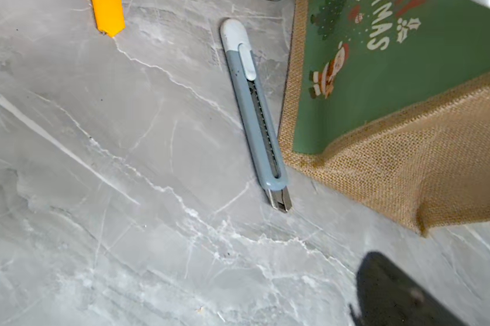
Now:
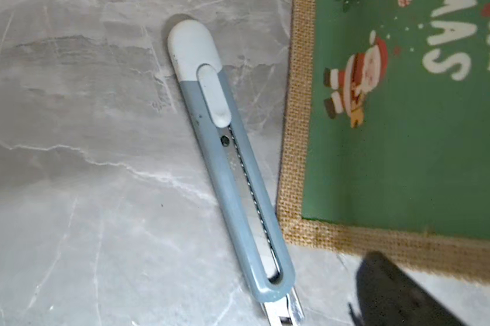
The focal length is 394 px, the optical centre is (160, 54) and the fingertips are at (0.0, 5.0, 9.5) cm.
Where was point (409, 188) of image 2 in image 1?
[359, 106]
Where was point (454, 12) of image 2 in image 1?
[382, 20]
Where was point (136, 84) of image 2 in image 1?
[200, 47]
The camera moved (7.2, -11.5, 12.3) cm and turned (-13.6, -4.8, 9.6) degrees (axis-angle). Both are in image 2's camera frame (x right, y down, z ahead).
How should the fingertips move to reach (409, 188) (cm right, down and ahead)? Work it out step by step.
Same point in image 1: (359, 106)
Lens distortion: small
Corrected for the turn = (359, 106) rotated by (13.6, 4.8, -9.6) degrees = (402, -26)
Parallax in y = -26 - 188 = -214 px
Pixels from centre = -26 - 54 = -80 px
Depth = (focal length × move down - pixels from centre × move ahead) / parallax = (394 × (-11.5) - (-80) × 12.3) / (-214) = (-4531 - (-984)) / (-214) = -3547 / (-214) = 16.6 cm
Right of the camera ≈ 10.5 cm
Down from the camera ≈ 5.3 cm
Offset = (right, down, depth) - fingertips = (10.5, 5.3, 16.6) - (0.0, 5.0, 9.5) = (10.5, 0.3, 7.1) cm
Between the fingers? no
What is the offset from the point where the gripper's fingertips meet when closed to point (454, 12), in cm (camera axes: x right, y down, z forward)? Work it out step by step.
Same point in image 1: (382, 20)
Lens distortion: small
Corrected for the turn = (382, 20) rotated by (13.6, 4.8, -9.6) degrees = (426, -128)
Parallax in y = -128 - 12 = -140 px
Pixels from centre = -128 - 54 = -182 px
Depth = (focal length × move down - pixels from centre × move ahead) / parallax = (394 × (-11.5) - (-182) × 12.3) / (-140) = (-4531 - (-2238.6)) / (-140) = -2292.4 / (-140) = 16.4 cm
Right of the camera = (x - centre x) × depth / focal length = (454 - 160) × 16.4 / 394 = 12.2 cm
Down from the camera = (y - centre y) × depth / focal length = (12 - 54) × 16.4 / 394 = -1.7 cm
Offset = (right, down, depth) - fingertips = (12.2, -1.7, 16.4) - (0.0, 5.0, 9.5) = (12.2, -6.7, 6.9) cm
Between the fingers? no
